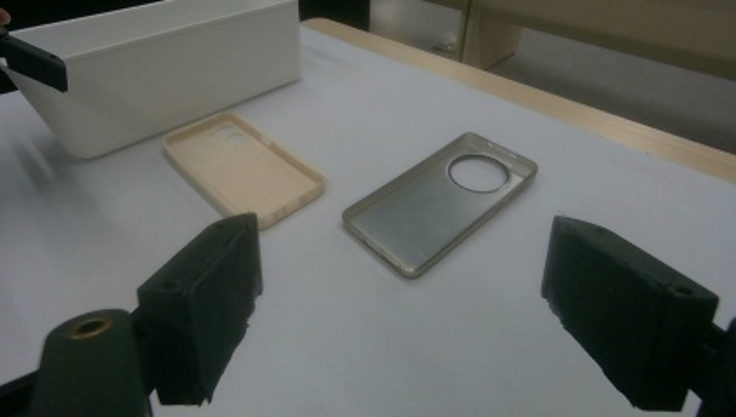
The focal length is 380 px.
Range to the surface at <440, 223>?
0.295 m
Can you tell how far the surface at <712, 79> is from the camera?
1.975 m
Less than 0.1 m from the camera: is that where the surface at <85, 233> is? Yes or no?
No
Let me know the depth of the surface at <256, 79>.
0.424 m
closer to camera: the surface at <667, 119> or the surface at <511, 372>?
The surface at <511, 372>
What distance separates the surface at <667, 119> from the surface at <511, 372>?
2.036 m
What depth does the camera see the surface at <565, 92> at?
1.891 m
